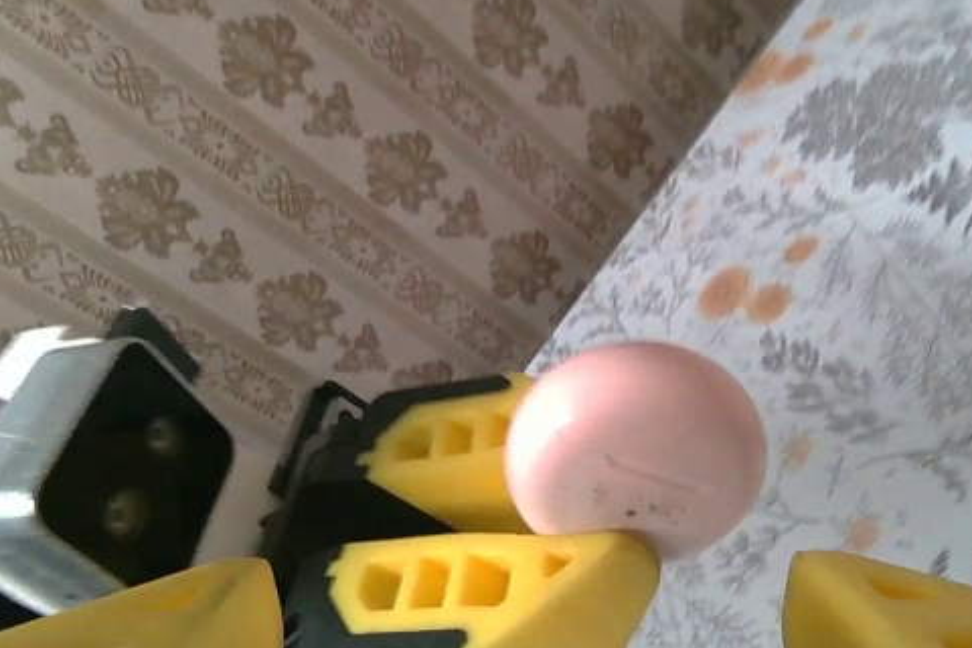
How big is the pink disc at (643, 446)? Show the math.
True span ≈ 4.6 cm
Edges: (513, 421), (763, 469)
Span in pixels = √((763 − 513)² + (469 − 421)²) = 255 px
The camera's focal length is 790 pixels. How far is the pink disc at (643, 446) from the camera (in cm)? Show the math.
Distance from the camera = focal length × true span / span in pixels = 790 × 4.6 / 255 = 14.3 cm
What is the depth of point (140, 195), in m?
0.573
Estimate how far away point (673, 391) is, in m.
0.137
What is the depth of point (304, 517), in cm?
18.6
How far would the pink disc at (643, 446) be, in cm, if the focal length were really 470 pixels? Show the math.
Distance from the camera = focal length × true span / span in pixels = 470 × 4.6 / 255 = 8.5 cm
